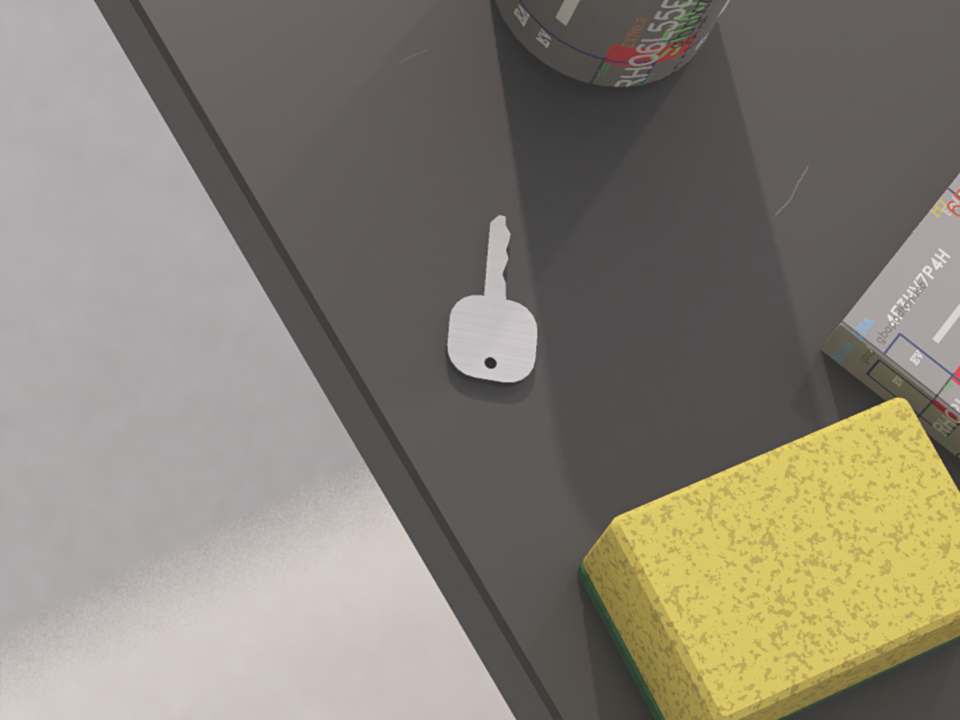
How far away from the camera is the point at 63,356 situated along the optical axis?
1739 mm

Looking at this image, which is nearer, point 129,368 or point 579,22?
point 579,22

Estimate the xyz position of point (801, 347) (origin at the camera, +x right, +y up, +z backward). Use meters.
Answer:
(0.100, 0.004, -1.122)

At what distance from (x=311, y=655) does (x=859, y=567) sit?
68.9 cm

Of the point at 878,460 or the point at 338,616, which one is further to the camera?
the point at 338,616

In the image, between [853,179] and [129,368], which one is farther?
[129,368]

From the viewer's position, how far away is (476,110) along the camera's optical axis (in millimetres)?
1128

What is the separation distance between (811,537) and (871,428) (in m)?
0.041

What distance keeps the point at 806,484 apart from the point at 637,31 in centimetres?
15.2

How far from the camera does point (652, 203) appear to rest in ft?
3.708

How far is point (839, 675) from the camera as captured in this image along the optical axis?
1.042 m

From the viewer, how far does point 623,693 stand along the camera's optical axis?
1.062m

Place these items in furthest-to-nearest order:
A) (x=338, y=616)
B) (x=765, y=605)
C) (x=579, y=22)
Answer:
(x=338, y=616), (x=579, y=22), (x=765, y=605)

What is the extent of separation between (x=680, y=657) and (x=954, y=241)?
0.180m

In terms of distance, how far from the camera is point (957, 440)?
1113 millimetres

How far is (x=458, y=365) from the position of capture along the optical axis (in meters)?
1.088

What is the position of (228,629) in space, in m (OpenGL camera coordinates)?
(-0.118, -0.127, -1.703)

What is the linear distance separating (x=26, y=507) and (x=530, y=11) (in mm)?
651

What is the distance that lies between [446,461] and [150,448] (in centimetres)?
66.8

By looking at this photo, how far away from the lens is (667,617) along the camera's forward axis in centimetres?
103.1

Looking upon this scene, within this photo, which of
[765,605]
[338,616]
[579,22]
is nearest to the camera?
[765,605]

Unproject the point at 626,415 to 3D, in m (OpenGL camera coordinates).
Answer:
(0.044, -0.017, -1.099)

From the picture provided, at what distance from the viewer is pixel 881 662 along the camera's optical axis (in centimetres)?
105.9
